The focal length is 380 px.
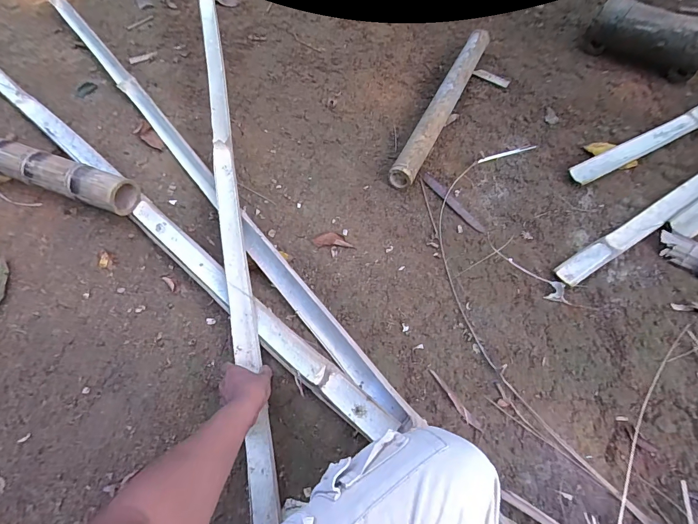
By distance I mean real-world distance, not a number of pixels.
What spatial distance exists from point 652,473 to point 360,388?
1.528 ft

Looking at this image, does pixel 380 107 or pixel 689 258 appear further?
pixel 380 107

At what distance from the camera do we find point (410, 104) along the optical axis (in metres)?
1.020

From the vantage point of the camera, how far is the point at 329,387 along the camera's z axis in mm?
613

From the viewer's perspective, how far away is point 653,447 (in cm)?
60.0

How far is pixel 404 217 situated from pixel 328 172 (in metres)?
0.212

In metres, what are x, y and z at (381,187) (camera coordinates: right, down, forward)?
(0.075, -0.173, 0.883)

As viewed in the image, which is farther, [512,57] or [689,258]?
[512,57]

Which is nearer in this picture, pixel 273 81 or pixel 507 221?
pixel 507 221

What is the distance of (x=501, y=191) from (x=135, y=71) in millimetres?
1078

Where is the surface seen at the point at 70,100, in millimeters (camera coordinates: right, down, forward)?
(-769, -446, 1051)

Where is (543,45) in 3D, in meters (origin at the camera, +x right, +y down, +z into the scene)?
(0.571, -0.633, 1.113)

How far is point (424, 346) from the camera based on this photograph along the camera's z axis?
687 mm

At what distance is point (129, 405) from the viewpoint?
0.646 m

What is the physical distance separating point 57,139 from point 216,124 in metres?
0.425

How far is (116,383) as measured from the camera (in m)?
0.670

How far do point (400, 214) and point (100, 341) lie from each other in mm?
648

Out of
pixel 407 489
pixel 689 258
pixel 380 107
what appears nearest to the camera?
pixel 407 489

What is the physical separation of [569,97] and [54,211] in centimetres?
129.6

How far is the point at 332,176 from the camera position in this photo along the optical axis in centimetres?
88.8

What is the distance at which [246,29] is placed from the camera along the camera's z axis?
122.3 centimetres

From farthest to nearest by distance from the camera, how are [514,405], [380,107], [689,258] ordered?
[380,107]
[689,258]
[514,405]

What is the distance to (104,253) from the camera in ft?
2.609
